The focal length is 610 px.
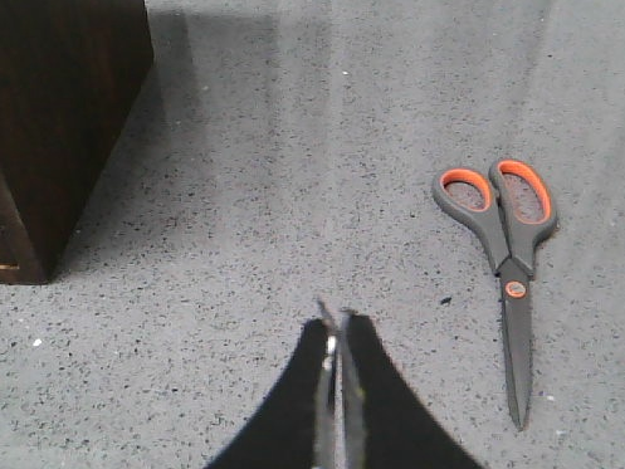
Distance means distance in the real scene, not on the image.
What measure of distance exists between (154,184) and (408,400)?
0.356 metres

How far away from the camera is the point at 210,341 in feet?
1.085

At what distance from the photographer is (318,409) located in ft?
0.276

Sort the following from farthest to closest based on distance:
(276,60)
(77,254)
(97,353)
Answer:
(276,60), (77,254), (97,353)

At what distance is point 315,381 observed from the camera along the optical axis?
91mm

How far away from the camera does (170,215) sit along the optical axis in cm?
39.6

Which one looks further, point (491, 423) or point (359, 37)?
point (359, 37)

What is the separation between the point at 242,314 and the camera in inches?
13.52

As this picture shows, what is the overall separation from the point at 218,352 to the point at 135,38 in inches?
10.41

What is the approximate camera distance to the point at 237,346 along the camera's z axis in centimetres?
32.9

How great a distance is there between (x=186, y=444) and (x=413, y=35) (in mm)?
423

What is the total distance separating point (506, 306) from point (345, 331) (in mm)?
255

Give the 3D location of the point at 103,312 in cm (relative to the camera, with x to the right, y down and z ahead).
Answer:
(-11.3, 4.2, 34.4)

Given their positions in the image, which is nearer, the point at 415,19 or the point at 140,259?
the point at 140,259

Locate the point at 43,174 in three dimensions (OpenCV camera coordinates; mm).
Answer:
(-144, -33, 337)

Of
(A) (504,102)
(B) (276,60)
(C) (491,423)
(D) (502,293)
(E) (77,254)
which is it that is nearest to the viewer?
(C) (491,423)

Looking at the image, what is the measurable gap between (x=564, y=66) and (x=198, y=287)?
1.257 feet

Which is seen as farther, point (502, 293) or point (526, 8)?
point (526, 8)

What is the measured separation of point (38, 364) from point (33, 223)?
72 mm

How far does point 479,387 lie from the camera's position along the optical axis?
1.030 feet

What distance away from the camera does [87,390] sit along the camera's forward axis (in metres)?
0.311

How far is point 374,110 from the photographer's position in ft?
1.583

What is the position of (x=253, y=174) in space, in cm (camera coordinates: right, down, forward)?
(-4.1, -4.2, 42.5)
